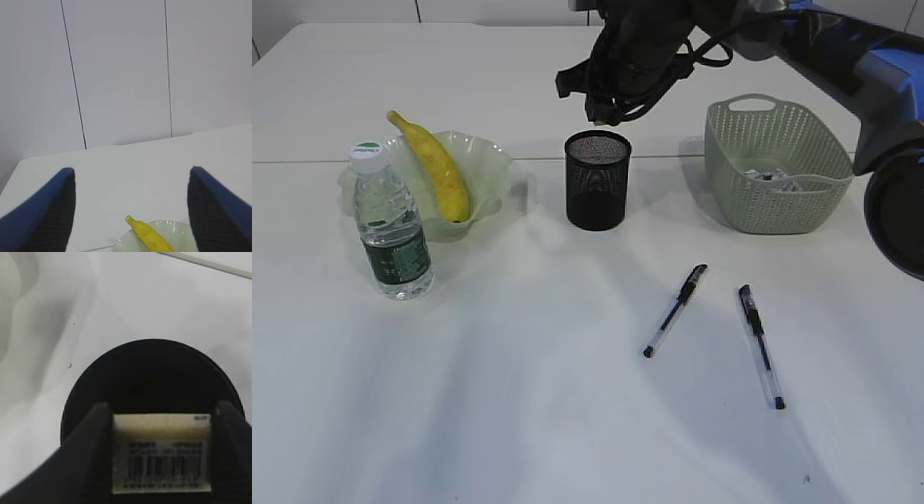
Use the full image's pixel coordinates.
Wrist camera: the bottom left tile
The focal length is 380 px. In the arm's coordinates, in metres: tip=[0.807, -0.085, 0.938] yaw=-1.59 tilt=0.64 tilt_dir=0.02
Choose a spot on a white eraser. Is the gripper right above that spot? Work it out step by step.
White eraser: at (163, 453)
Spot straight below the gripper: (160, 412)
Offset right in the image ≈ 0.001 m
Offset up in the image ≈ -0.012 m
Image right, in the arm's axes = (cos(yaw), sin(yaw)) = (cos(-1.59), sin(-1.59)) = (-0.019, -1.000)
Image up, in the arm's axes = (-sin(yaw), cos(yaw)) = (1.000, -0.019)
Move = offset right × image right + offset up × image up = 0.001 × (-0.019, -1.000) + (-0.012) × (1.000, -0.019) = (-0.012, -0.001) m
New position = tip + move = (0.807, -0.085) + (-0.012, -0.001) = (0.795, -0.086) m
Length of the move = √((-0.012)² + (-0.001)²) = 0.012 m
Lined up (within 0.02 m)? 0.012 < 0.02, so yes
